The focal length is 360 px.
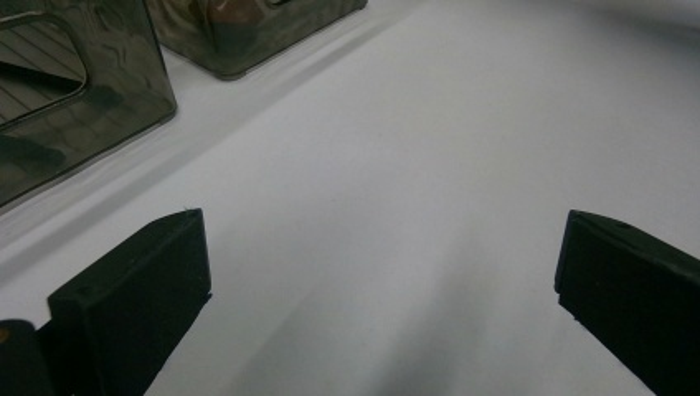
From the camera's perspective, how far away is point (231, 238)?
0.144m

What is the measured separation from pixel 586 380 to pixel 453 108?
149mm

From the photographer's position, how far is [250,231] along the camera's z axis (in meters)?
0.147

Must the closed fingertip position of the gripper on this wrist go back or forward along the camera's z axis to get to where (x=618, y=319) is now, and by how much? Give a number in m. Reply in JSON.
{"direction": "back", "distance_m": 0.041}

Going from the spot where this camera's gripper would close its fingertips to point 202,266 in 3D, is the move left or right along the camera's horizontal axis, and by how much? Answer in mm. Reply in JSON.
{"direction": "left", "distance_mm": 43}

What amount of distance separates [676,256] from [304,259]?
0.110 metres

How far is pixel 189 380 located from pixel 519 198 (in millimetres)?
157

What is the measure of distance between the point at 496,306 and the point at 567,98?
167mm

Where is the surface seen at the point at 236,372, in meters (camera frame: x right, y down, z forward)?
(-0.036, 0.056, 0.114)

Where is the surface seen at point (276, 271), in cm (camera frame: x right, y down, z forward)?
(-2.8, 2.8, 13.7)

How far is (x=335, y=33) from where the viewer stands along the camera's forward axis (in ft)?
0.833

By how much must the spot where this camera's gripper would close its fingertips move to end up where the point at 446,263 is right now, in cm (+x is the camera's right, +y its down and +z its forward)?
(3.0, 1.9, 3.4)

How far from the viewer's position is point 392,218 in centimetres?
15.8

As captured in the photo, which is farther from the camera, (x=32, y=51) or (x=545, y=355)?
(x=32, y=51)

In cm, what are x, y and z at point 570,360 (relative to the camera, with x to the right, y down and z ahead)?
(7.9, 5.8, 12.7)

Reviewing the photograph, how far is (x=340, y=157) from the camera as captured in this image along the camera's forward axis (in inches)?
7.04

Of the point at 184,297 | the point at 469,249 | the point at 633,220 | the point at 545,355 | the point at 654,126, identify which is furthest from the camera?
the point at 654,126

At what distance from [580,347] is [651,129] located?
167 millimetres

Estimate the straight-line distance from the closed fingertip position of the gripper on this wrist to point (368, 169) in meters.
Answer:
0.066

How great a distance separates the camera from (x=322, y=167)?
0.173 metres

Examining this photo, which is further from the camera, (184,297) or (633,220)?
(633,220)

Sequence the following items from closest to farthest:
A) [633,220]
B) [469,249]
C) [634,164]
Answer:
[469,249], [633,220], [634,164]

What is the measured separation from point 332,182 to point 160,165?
79mm

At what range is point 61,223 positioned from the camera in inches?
5.53

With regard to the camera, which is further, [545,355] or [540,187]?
[540,187]

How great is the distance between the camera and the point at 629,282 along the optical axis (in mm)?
69

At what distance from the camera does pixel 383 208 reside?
0.161 meters
